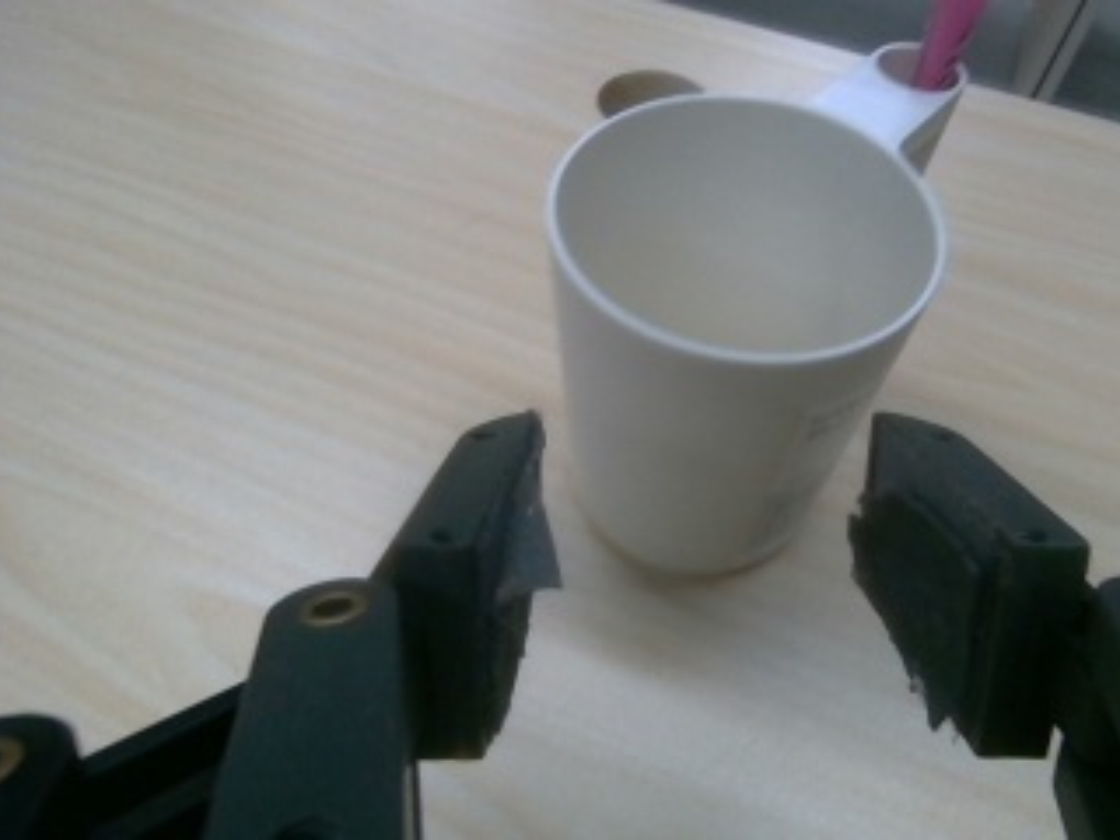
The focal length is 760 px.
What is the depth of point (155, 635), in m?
0.186
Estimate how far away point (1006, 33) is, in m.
1.628
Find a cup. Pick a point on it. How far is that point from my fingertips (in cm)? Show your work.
Where the fingertips would meet: pixel (697, 465), depth ≈ 11.2 cm
Cup: pixel (719, 421), depth ≈ 14.0 cm
Forward = object depth - fingertip depth = 14.0 - 11.2 = 2.8 cm
Right of the fingertips ≈ 0.6 cm
Down from the fingertips ≈ -0.6 cm
Total distance = √(forward² + right² + down²) = √(2.8² + 0.6² + (-0.6)²) = 2.9 cm
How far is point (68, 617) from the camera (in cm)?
18.8
